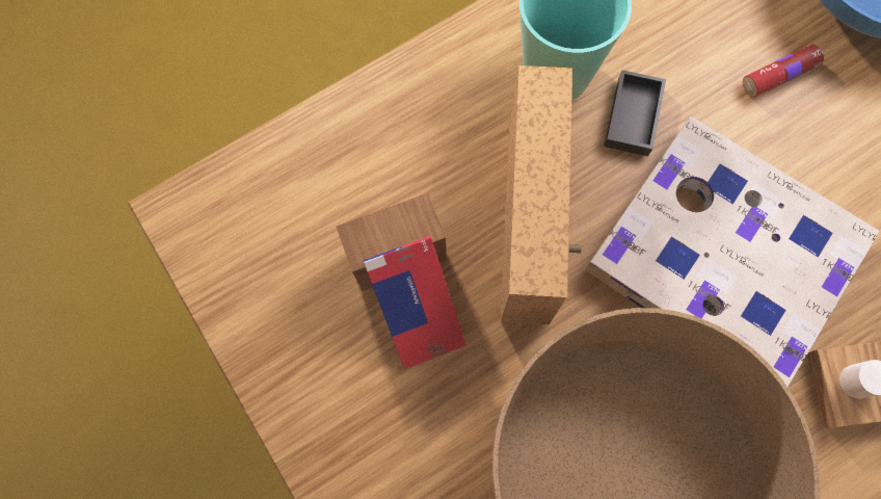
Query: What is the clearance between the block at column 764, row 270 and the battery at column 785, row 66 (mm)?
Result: 60
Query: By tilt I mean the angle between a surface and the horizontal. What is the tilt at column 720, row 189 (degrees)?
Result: 0
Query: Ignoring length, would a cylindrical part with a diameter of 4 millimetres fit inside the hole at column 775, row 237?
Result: Yes
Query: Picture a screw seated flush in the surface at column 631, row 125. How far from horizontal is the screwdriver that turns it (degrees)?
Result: 90
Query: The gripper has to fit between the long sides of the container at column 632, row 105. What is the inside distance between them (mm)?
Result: 34
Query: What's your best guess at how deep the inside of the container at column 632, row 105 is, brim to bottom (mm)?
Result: 13
